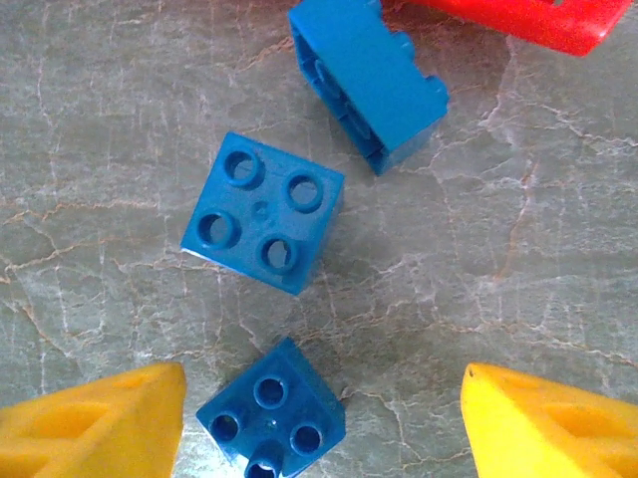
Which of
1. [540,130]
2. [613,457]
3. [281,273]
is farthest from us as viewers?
[540,130]

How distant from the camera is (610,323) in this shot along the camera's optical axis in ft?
0.41

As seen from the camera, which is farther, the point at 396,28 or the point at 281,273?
the point at 396,28

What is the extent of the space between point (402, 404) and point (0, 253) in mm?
149

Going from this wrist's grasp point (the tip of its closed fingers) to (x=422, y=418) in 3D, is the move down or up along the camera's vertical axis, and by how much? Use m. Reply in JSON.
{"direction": "down", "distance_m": 0.025}

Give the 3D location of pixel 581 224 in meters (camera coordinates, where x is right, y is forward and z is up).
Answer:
(0.086, 0.128, 0.004)

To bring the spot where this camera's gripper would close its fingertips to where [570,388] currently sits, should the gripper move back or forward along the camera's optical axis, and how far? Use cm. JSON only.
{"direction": "back", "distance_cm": 1.7}

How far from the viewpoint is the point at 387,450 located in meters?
0.13

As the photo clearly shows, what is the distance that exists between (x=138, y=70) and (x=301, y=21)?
0.07 m

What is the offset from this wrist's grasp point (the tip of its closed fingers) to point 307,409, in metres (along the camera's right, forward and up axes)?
(-0.005, 0.016, -0.014)

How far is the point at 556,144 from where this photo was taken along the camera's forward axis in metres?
0.13

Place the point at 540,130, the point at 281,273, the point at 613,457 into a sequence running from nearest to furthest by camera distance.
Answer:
the point at 613,457 < the point at 281,273 < the point at 540,130

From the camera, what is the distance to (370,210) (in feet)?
0.43

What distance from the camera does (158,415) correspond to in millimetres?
79

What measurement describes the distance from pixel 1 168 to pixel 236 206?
10.7 centimetres

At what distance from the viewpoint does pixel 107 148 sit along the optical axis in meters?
0.14

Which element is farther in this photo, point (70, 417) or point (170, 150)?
point (170, 150)

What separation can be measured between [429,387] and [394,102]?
9.0cm

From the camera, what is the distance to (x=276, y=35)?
137mm

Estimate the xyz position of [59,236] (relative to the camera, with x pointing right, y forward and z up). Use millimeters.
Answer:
(-93, 136, 0)

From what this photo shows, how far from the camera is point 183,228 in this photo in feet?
0.44

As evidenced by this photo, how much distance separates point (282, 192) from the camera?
0.296 ft

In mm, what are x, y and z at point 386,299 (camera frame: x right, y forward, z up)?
(21, 130, -21)

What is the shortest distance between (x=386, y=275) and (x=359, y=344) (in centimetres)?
2.4

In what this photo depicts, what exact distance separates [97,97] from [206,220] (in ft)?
0.28

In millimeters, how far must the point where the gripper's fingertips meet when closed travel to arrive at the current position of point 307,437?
26

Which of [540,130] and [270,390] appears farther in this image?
[540,130]
